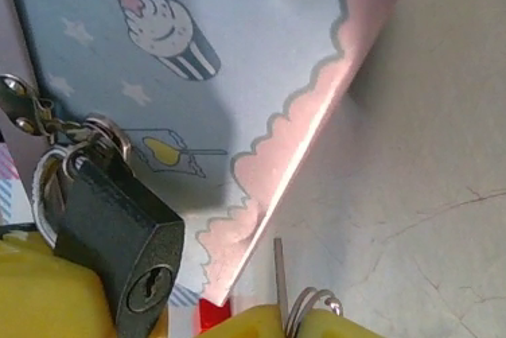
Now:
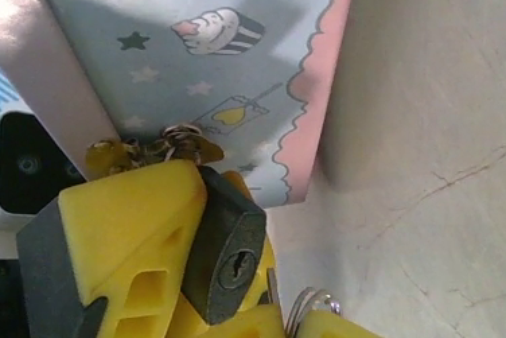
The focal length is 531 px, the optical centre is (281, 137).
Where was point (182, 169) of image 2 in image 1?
moved
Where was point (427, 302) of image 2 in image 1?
[436, 295]
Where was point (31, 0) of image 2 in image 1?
moved
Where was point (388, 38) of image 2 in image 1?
[447, 67]
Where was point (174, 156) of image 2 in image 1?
moved
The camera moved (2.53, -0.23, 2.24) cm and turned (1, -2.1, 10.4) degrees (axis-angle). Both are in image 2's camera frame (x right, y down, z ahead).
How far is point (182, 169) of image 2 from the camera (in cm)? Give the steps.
In image 1: it moved, so can't triangulate
Depth by eye ~ 13.6 cm
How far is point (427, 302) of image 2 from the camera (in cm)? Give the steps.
In image 1: (436, 295)
Lens distortion: small
Corrected for the turn = (436, 295) rotated by (-1, 2.1, -10.4) degrees = (486, 274)
Parallax in x = 486 - 427 = 59 px
Pixels from centre = 486 - 281 = 205 px
Depth = (focal length * move right - pixels from centre * move ahead) / parallax = (531 * 2.53 - 205 * 2.24) / 59 = (1343.43 - 459.2) / 59 = 884.23 / 59 = 15.0 cm
